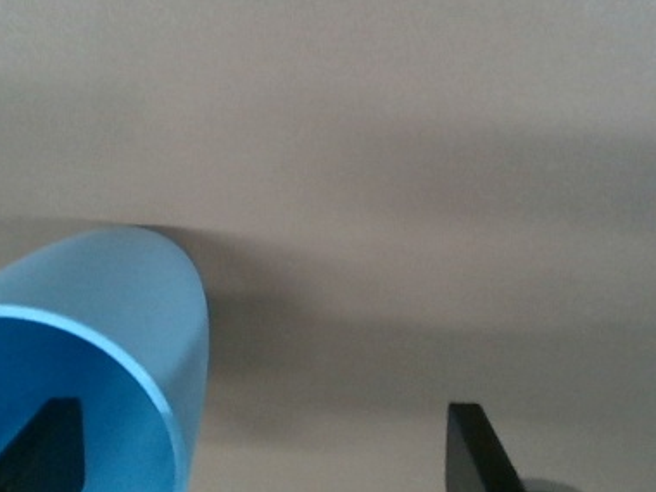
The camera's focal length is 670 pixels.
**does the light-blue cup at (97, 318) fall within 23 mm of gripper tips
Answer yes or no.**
No

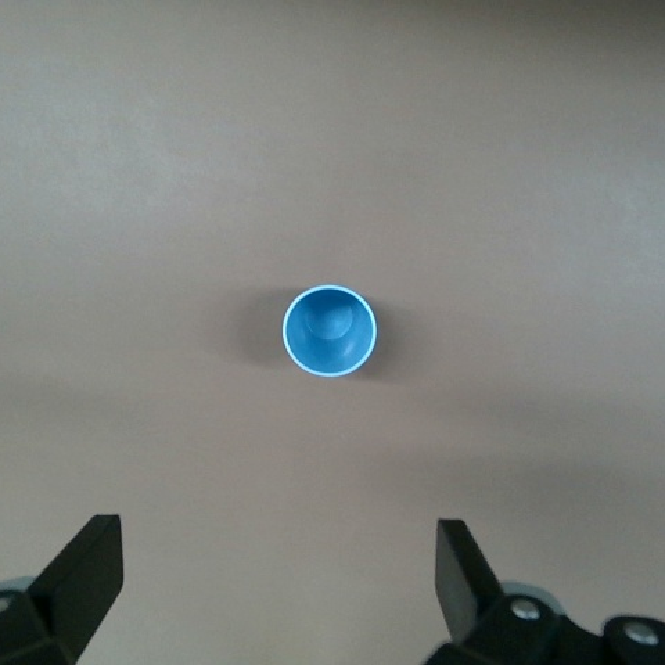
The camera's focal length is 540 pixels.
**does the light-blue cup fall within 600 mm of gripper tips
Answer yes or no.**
Yes

